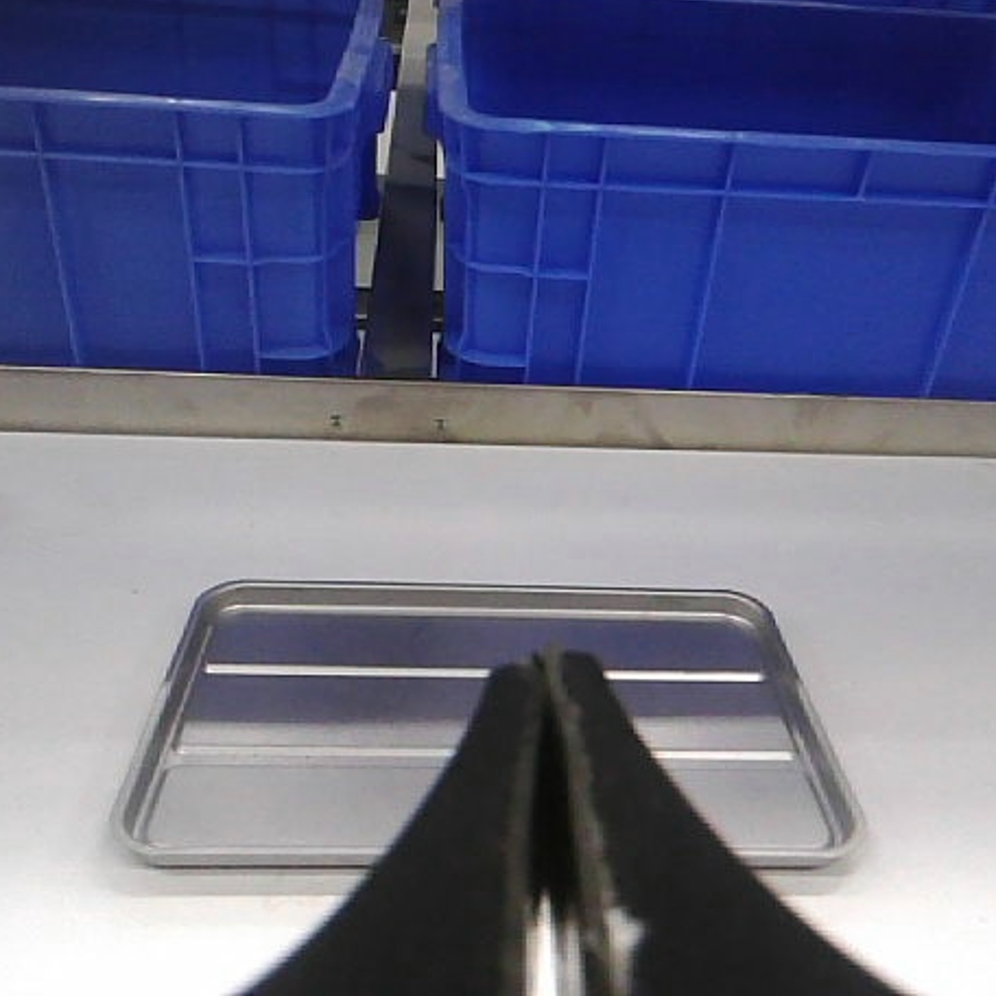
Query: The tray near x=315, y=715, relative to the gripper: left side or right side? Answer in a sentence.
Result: The tray near x=315, y=715 lies to the gripper's left.
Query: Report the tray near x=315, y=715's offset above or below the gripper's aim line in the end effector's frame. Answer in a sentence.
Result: Shift 0.157 m down.
